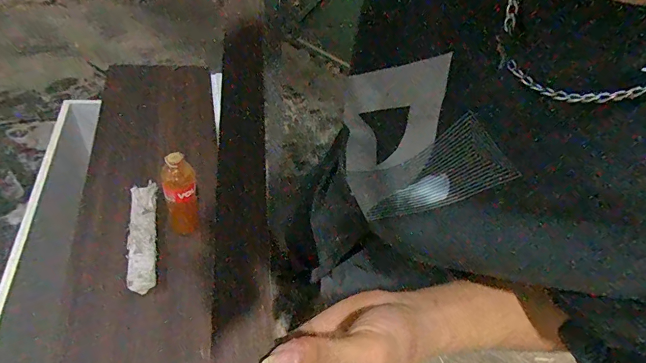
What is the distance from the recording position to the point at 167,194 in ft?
2.487

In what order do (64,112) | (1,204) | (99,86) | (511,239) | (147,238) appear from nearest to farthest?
(511,239) < (147,238) < (64,112) < (1,204) < (99,86)

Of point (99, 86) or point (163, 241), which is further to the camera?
point (99, 86)

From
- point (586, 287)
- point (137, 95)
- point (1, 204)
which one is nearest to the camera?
point (586, 287)

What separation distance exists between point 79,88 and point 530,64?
2.559 metres

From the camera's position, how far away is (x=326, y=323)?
257 millimetres

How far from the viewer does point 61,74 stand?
2.111m

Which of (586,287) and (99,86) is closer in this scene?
(586,287)

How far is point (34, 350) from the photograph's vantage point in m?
0.756

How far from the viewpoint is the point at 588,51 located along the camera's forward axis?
0.184 metres

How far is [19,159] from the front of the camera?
1.756 meters

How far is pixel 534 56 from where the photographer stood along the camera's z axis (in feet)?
0.636

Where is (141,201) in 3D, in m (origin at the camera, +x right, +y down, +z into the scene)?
(-0.428, 0.048, 0.879)

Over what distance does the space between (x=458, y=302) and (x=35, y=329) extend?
880 mm

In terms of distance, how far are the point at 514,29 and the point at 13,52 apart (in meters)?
2.658

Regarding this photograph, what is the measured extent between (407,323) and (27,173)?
1971 mm

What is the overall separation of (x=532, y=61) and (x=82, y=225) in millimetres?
982

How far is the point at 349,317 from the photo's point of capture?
0.842 ft

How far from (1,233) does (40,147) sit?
51.0 centimetres

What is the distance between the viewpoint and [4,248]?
1.464 m

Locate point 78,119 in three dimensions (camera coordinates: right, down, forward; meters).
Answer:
(-0.770, -0.194, 1.170)

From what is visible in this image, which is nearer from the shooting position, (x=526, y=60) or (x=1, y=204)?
(x=526, y=60)

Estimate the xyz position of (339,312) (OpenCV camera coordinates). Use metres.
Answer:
(0.012, 0.093, 0.262)
